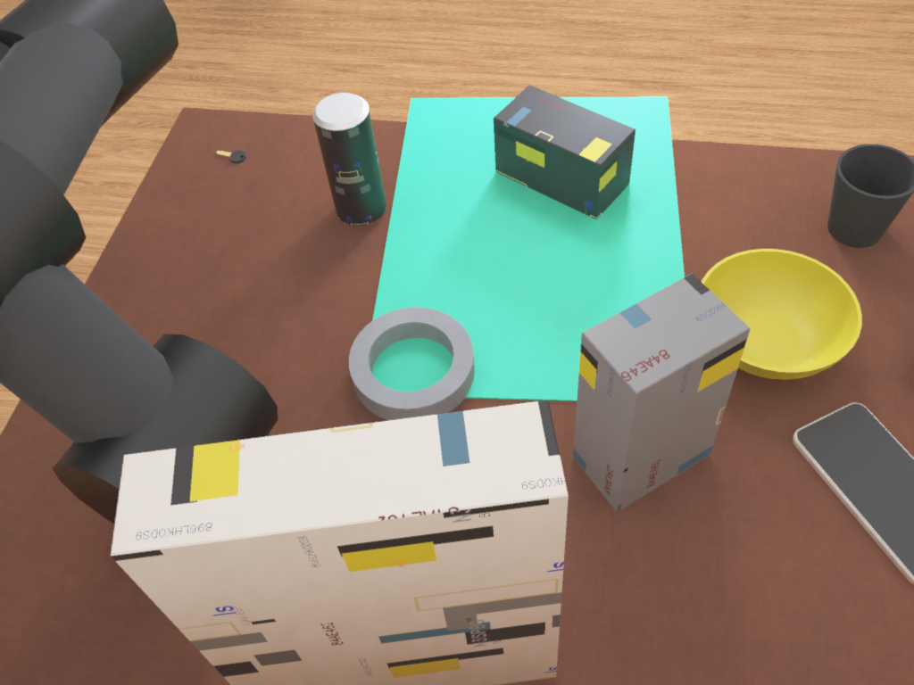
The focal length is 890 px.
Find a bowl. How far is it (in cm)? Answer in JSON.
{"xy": [787, 311], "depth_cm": 81.5}
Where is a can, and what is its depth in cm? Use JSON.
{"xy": [350, 158], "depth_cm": 84.6}
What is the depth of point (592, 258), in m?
0.87
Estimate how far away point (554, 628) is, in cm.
55.7
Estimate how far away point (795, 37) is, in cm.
204.5
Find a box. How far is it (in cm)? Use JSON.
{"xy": [563, 151], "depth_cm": 86.5}
